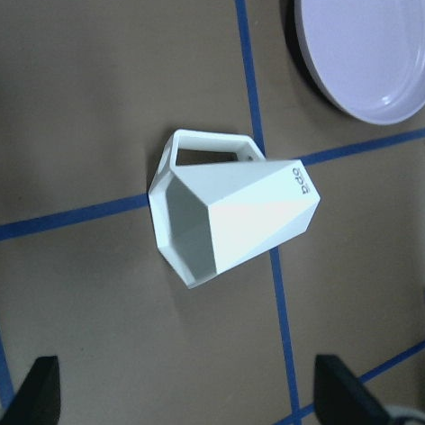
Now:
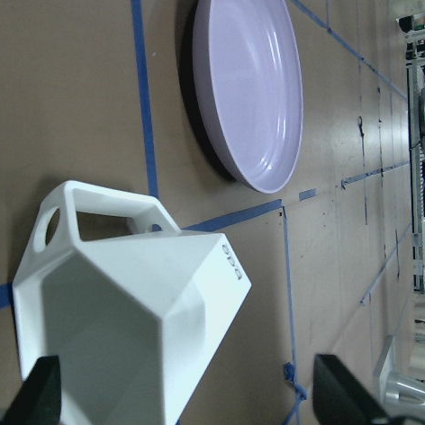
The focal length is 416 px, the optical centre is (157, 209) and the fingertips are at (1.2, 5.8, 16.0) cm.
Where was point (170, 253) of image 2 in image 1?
[236, 173]
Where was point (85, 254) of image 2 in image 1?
[175, 173]
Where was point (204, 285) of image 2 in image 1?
[256, 193]
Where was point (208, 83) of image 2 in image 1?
[303, 38]
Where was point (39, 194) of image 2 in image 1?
[163, 139]
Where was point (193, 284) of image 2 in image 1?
[243, 191]
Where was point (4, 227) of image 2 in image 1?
[142, 160]
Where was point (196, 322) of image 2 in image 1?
[243, 214]
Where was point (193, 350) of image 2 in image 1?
[240, 230]
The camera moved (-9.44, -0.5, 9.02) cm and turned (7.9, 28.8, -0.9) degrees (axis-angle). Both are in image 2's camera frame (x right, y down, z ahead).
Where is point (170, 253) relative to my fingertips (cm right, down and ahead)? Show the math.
Match in image 1: (236, 173)
Lens distortion: small
Without the rotation = (236, 173) rotated by (-7.9, -28.8, 0.9) degrees = (21, 231)
Disparity in x = 21 - 170 = -149 px
Pixels from centre = 21 - 157 = -136 px
Depth = (focal length * move right - pixels from centre * move ahead) / disparity = (416 * (-9.44) - (-136) * 9.02) / (-149) = (-3927.04 - (-1226.72)) / (-149) = -2700.32 / (-149) = 18.1 cm
Right of the camera = (x - centre x) * depth / focal length = (170 - 157) * 18.1 / 416 = 0.6 cm
Down from the camera = (y - centre y) * depth / focal length = (253 - 209) * 18.1 / 416 = 1.9 cm
Offset = (right, down, depth) - fingertips = (0.6, 1.9, 18.1) - (1.2, 5.8, 16.0) = (-0.6, -3.9, 2.1) cm
Is that point where the fingertips would close? no
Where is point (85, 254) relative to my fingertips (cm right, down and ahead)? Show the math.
Match in image 1: (175, 173)
Lens distortion: small
Without the rotation = (175, 173) rotated by (-7.9, -28.8, 0.9) degrees = (-49, 229)
Disparity in x = -49 - 85 = -134 px
Pixels from centre = -49 - 157 = -206 px
Depth = (focal length * move right - pixels from centre * move ahead) / disparity = (416 * (-9.44) - (-206) * 9.02) / (-134) = (-3927.04 - (-1858.12)) / (-134) = -2068.92 / (-134) = 15.4 cm
Right of the camera = (x - centre x) * depth / focal length = (85 - 157) * 15.4 / 416 = -2.7 cm
Down from the camera = (y - centre y) * depth / focal length = (254 - 209) * 15.4 / 416 = 1.7 cm
Offset = (right, down, depth) - fingertips = (-2.7, 1.7, 15.4) - (1.2, 5.8, 16.0) = (-3.9, -4.1, -0.6) cm
Is that point where the fingertips would close? no
